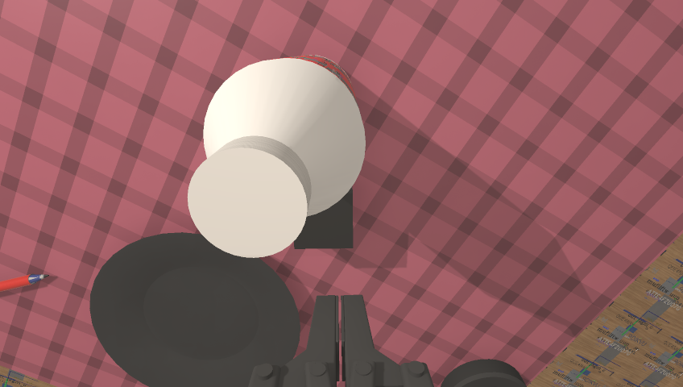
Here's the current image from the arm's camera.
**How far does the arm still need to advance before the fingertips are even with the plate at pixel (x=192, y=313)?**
Approx. 17.5 centimeters

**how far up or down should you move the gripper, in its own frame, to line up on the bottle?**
Up by 6.8 centimeters

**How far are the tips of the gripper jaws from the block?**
Approx. 13.7 centimeters

